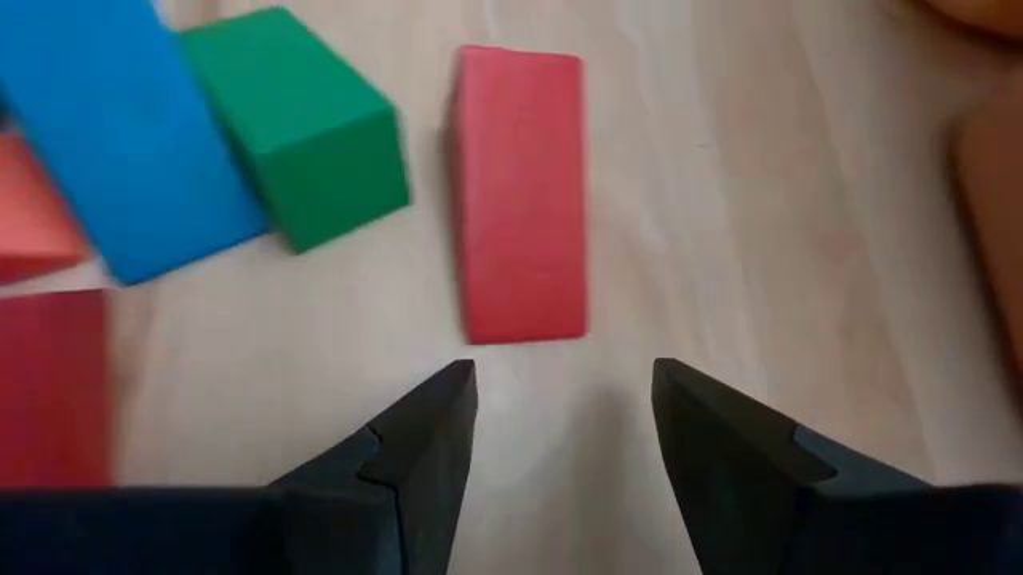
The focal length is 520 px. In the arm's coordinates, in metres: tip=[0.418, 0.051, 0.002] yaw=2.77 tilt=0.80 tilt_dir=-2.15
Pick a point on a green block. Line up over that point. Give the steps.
Green block: pixel (296, 123)
Spot straight below the gripper: (556, 387)
Error right in the picture ≈ -0.057 m
Error up in the picture ≈ 0.042 m
Picture right, in the arm's axes = (cos(yaw), sin(yaw)) = (cos(2.77), sin(2.77)) = (-0.932, 0.363)
Picture up, in the arm's axes = (-sin(yaw), cos(yaw)) = (-0.363, -0.932)
Move = error right × picture right + error up × picture up = -0.057 × (-0.932, 0.363) + 0.042 × (-0.363, -0.932) = (0.038, -0.060) m
New position = tip + move = (0.418, 0.051) + (0.038, -0.060) = (0.456, -0.009) m
Distance to move = √(0.038² + (-0.060)²) = 0.071 m
Already lined up (within 0.02 m)? 0.071 ≥ 0.02, so no
